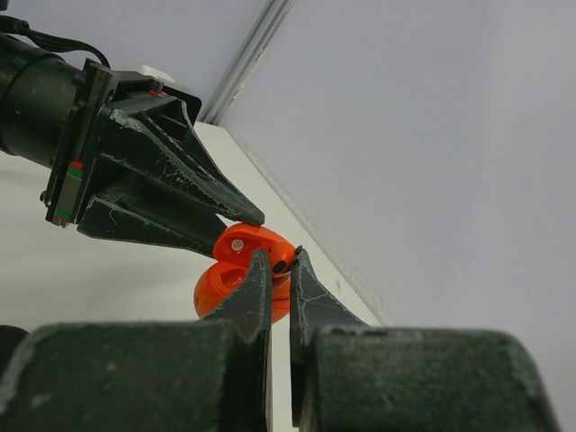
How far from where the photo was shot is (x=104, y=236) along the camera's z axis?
0.543 ft

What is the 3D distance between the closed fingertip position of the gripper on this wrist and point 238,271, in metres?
0.023

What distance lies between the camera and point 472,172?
1.678 ft

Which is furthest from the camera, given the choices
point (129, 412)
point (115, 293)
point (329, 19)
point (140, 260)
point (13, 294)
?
point (329, 19)

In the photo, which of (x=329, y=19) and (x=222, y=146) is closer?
(x=329, y=19)

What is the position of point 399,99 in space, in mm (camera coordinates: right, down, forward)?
(182, -193, 573)

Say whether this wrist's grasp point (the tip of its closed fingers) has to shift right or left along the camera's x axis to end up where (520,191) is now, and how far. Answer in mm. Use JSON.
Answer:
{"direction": "right", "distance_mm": 321}

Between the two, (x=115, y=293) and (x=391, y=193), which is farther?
(x=391, y=193)

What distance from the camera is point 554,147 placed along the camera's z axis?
453mm

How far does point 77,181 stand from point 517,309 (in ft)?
1.789

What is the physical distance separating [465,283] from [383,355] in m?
0.557

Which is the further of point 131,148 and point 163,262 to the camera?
point 163,262

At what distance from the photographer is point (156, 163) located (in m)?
0.153

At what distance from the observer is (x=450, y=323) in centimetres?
53.4

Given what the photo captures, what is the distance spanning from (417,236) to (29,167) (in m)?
0.529

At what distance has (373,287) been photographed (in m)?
0.605

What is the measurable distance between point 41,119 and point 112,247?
23.1cm

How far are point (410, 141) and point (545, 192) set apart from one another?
0.649ft

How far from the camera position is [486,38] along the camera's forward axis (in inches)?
19.56

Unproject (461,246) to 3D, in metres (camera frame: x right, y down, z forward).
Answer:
(0.260, 0.043, 0.523)

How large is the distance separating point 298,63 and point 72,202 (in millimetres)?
616

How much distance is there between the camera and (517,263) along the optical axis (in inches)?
18.96

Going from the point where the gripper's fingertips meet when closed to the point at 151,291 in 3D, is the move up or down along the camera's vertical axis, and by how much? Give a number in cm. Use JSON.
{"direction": "down", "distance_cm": 6.0}

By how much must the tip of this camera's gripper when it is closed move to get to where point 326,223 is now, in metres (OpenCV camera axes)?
(0.073, -0.005, 0.508)

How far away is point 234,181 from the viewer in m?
0.642

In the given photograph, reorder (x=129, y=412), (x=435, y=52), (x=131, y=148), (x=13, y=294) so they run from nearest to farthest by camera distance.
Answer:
(x=129, y=412)
(x=131, y=148)
(x=13, y=294)
(x=435, y=52)

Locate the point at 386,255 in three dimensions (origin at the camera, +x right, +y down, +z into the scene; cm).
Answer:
(16.6, 6.4, 59.0)
